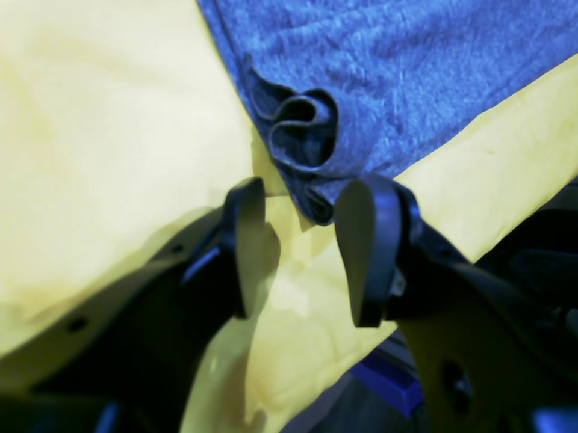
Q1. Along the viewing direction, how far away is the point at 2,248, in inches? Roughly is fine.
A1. About 4 inches.

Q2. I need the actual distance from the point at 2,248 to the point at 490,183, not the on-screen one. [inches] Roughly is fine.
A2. 12 inches or so.

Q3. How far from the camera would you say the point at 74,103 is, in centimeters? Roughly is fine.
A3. About 11 centimeters.

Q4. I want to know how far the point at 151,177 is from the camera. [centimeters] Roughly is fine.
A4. 13 centimeters.

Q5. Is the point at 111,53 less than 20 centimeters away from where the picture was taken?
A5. Yes.

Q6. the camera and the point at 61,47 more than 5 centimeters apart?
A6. Yes.

